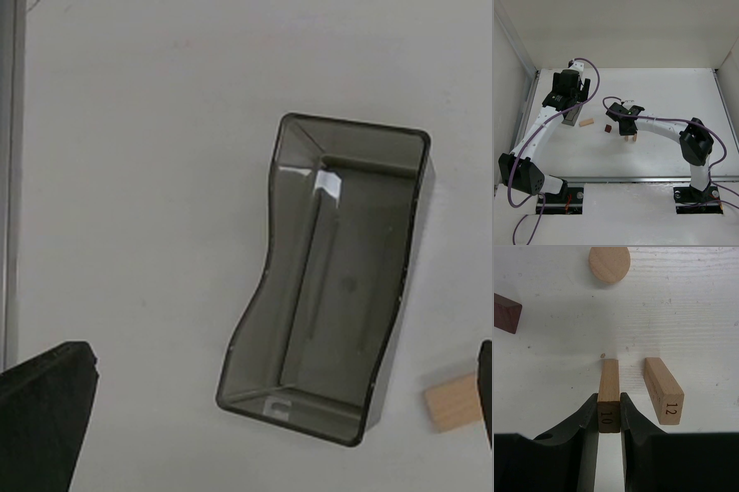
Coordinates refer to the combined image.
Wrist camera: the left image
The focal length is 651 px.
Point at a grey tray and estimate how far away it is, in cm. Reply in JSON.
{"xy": [350, 129], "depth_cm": 33.7}
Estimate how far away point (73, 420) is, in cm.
13.9
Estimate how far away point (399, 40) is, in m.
0.394
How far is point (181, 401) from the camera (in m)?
0.415
